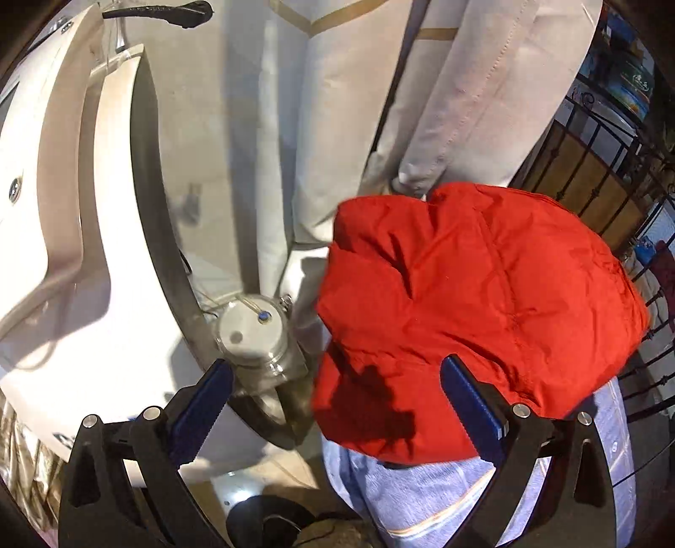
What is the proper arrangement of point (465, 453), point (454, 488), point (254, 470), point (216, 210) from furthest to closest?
1. point (254, 470)
2. point (216, 210)
3. point (454, 488)
4. point (465, 453)

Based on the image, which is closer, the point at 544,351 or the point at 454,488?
the point at 544,351

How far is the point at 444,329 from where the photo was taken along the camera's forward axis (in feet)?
0.641

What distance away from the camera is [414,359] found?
0.181 metres

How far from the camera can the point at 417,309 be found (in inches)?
8.26

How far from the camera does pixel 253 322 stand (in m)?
0.332

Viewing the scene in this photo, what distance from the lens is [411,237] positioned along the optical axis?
0.758 ft

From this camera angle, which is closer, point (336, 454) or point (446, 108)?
point (446, 108)

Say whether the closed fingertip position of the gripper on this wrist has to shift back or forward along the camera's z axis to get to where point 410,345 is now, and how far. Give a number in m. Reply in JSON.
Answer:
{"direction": "forward", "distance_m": 0.056}

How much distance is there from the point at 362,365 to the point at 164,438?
147mm

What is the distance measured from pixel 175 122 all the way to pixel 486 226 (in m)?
0.526

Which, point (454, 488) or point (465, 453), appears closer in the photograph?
point (465, 453)

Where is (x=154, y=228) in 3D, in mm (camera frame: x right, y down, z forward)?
(-138, -42, 157)

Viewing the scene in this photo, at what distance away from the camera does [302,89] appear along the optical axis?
19.8cm

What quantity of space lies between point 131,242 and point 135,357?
9.4cm

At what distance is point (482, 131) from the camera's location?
24.7 centimetres

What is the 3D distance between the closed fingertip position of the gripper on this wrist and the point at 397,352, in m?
0.071

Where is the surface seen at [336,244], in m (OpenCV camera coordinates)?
(0.000, -0.042, 0.270)

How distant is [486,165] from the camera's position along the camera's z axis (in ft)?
0.947

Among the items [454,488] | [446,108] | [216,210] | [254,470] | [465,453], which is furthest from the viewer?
[254,470]

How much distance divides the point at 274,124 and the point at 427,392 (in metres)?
0.313

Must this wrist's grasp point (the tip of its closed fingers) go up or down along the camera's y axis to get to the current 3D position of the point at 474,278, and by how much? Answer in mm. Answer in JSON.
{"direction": "up", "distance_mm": 40}

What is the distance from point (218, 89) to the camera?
12.90 inches

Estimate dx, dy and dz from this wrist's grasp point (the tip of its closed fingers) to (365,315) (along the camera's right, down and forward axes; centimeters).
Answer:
(2.3, -1.0, 7.1)

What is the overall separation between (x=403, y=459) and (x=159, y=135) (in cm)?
60.0

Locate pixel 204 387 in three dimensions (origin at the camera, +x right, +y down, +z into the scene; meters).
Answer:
(-0.049, 0.038, 0.082)

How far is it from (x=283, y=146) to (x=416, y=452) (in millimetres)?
345
